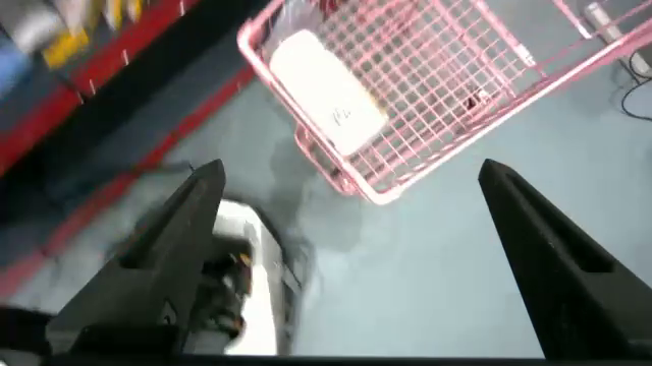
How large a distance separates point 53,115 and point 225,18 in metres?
0.570

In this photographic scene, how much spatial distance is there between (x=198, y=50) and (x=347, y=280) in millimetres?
906

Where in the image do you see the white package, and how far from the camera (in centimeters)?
(326, 90), 42.9 centimeters

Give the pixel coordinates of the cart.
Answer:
(530,82)

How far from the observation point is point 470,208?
1.150 m

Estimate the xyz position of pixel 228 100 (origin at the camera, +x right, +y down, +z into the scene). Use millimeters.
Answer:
(-318, -281, 1119)

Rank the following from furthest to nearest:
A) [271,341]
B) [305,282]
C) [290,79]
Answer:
[305,282] > [271,341] > [290,79]

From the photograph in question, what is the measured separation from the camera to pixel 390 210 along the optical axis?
1.153 m

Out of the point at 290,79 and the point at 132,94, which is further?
the point at 132,94

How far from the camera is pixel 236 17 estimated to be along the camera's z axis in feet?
3.434

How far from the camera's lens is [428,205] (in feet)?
3.784

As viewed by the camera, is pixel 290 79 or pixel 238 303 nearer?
pixel 290 79

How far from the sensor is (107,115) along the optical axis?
3.494ft

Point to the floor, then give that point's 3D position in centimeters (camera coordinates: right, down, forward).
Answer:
[346,253], at (8.2, 24.5, 115.3)

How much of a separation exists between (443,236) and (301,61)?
91.5 centimetres

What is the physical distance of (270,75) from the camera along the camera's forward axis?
449 millimetres

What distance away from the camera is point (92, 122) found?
1.066 meters

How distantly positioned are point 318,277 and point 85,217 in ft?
2.639

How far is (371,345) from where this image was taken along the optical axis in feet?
3.751

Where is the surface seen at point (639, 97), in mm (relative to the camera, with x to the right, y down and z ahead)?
(1099, -301, 1144)
